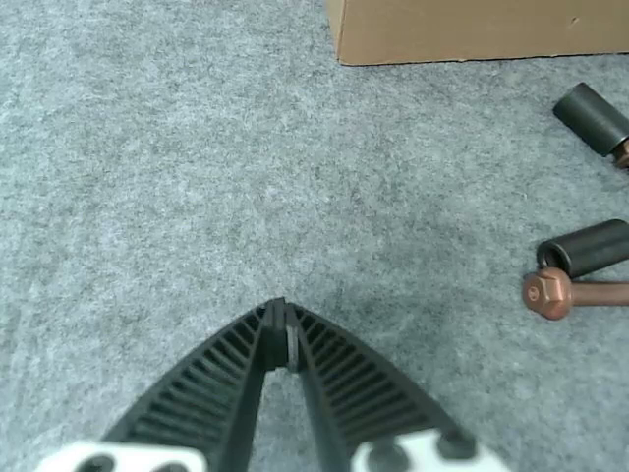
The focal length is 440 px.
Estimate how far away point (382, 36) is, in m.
0.22
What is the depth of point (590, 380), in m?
0.17
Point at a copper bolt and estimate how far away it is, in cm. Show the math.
Location: (548, 292)
Endpoints: (523, 287), (608, 305)
Size in pixels = sqrt((608 - 523)^2 + (305 - 287)^2) = 87 px
Actual size ≈ 3.4 cm
Distance from the camera = focal length * actual size / size in pixels = 440 * 3.4 / 87 = 17.2 cm
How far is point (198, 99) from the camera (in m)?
0.22
